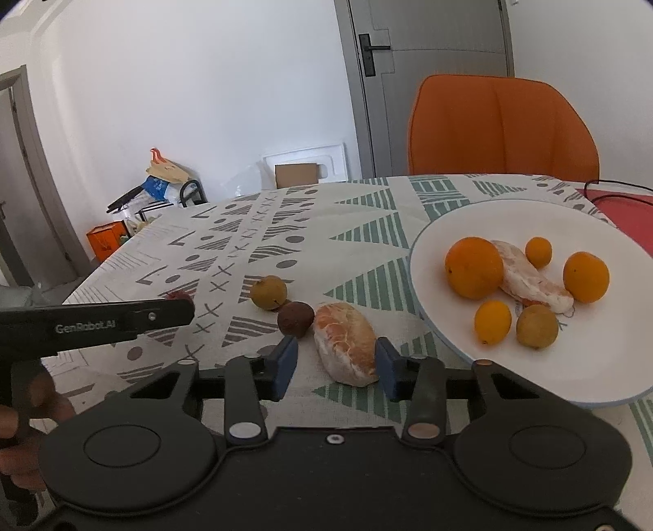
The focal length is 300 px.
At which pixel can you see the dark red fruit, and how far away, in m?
(296, 319), 0.195 m

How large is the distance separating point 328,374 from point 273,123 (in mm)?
1615

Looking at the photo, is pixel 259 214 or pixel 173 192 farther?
pixel 173 192

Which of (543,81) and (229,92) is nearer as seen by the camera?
(543,81)

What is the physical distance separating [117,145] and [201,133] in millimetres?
741

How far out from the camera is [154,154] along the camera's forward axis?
5.213ft

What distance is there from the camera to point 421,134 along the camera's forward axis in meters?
0.546

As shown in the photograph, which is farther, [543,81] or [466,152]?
[543,81]

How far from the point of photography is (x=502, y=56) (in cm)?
110.8

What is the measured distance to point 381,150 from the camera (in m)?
1.519

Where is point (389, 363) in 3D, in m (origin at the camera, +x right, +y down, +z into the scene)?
(0.019, 0.032, 0.100)

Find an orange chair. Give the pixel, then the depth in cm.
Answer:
[504, 127], 56.9 cm

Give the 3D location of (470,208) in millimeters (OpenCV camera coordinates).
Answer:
(115, -52, 237)

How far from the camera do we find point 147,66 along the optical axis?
129.7 centimetres

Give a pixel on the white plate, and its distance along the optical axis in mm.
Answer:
(580, 376), 126 mm

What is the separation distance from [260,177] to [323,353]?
1492 mm

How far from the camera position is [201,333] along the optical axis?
22.0 centimetres

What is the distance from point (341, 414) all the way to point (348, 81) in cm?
155.5

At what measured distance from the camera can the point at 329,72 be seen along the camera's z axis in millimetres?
1315

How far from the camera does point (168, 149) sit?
1622 mm
